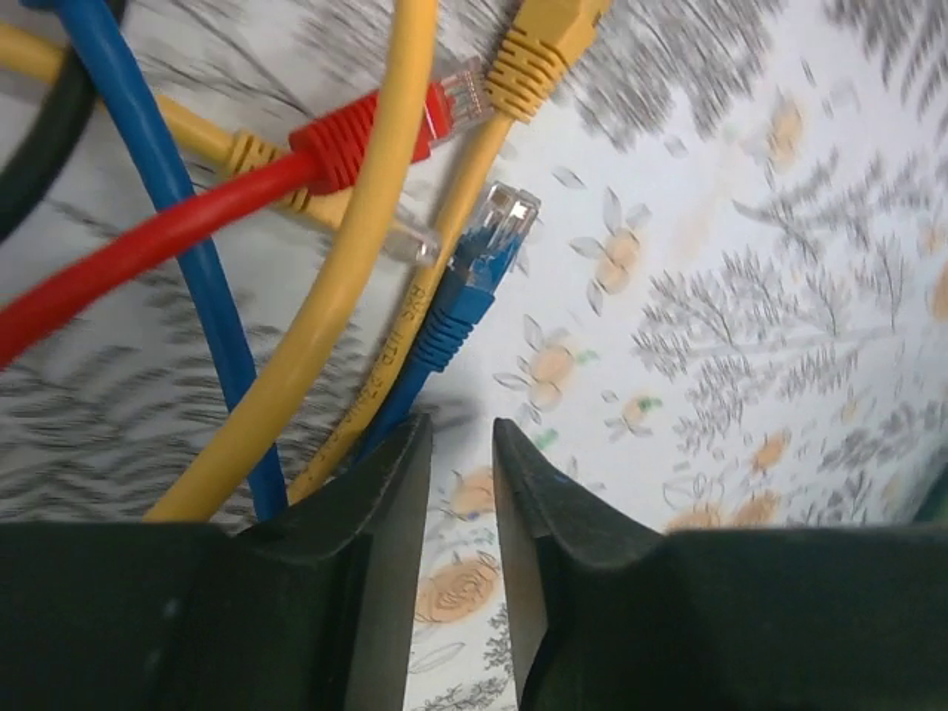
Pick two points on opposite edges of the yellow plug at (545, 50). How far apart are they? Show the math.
Actual span ≈ 1.4 cm
Edge pixels: (509, 32), (572, 64)
Span in pixels = √((572 - 509)² + (64 - 32)²) = 71 px
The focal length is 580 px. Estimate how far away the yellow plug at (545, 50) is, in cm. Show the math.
Depth = focal length · actual span / span in pixels = 580 · 1.4 / 71 = 11.4 cm
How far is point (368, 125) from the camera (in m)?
0.097
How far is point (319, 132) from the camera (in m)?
0.094
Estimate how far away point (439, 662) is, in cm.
20.2
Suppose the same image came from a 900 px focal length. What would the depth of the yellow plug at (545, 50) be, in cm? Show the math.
Depth = focal length · actual span / span in pixels = 900 · 1.4 / 71 = 17.7 cm
